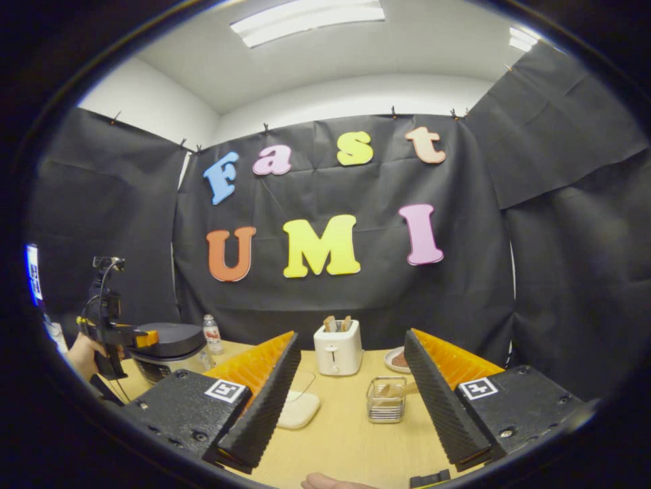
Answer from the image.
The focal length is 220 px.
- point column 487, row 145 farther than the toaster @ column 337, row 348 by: 284 mm
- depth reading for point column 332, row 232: 1030 mm
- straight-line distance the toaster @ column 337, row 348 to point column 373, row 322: 378 mm
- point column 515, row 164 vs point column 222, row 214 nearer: point column 515, row 164
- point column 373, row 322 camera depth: 899 mm
